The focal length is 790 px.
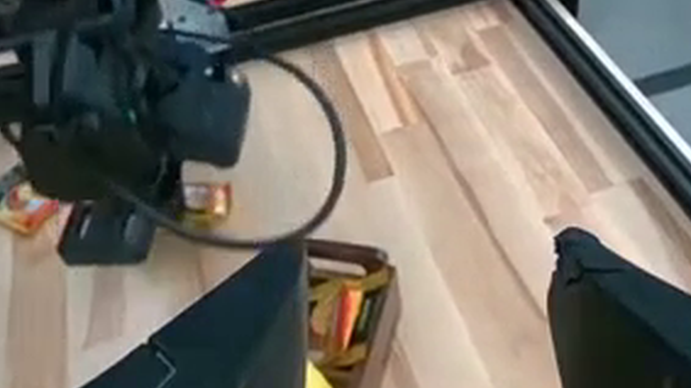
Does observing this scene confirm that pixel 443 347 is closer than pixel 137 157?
No

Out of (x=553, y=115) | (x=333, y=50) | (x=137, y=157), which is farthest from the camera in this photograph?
(x=333, y=50)

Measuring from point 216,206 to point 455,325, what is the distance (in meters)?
0.218

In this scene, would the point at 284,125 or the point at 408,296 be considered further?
the point at 284,125

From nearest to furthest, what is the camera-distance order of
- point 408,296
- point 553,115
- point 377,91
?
point 408,296 < point 553,115 < point 377,91

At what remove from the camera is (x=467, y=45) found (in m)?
0.753

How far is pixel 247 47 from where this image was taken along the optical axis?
0.768m

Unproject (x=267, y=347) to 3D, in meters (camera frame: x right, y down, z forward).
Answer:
(-0.008, 0.015, 0.080)

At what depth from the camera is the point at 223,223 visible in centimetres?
63.1

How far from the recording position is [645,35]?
212.3 cm

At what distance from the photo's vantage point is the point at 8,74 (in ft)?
2.537

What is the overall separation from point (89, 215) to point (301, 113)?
26.5 centimetres

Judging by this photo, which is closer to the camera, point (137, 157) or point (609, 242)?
point (137, 157)

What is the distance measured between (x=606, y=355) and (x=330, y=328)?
0.403 meters

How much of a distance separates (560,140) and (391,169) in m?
0.140

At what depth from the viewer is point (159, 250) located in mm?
617

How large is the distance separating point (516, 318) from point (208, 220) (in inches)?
9.79

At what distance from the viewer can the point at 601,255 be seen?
10.0 centimetres

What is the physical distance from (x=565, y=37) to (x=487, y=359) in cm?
34.5

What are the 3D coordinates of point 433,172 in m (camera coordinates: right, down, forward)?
(0.071, -0.018, 0.640)

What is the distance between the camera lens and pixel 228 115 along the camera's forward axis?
0.509m

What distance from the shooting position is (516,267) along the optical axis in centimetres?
56.4

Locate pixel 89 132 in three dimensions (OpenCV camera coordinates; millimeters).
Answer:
(-127, -31, 398)
